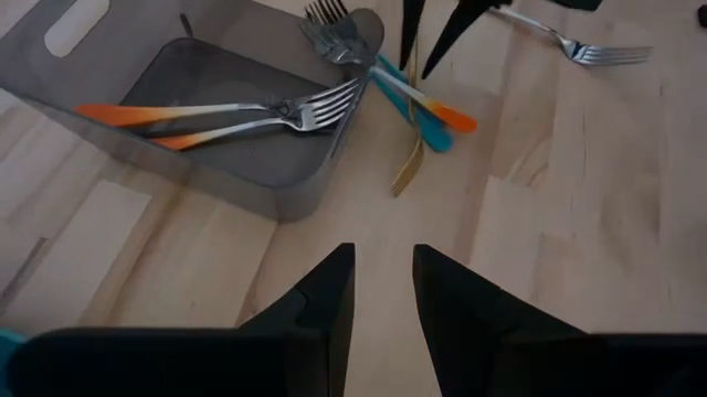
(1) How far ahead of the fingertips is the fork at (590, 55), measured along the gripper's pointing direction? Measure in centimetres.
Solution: Roughly 27.2 cm
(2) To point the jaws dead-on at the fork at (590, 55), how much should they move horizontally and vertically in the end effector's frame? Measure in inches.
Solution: Right: 8.4 in; up: 2.8 in
